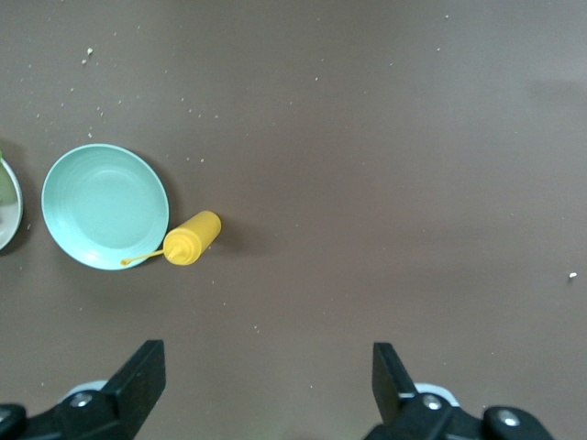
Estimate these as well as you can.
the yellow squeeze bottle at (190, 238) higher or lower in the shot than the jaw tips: Higher.
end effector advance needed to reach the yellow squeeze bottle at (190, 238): 27.2 cm.
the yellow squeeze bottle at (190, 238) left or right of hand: Left.
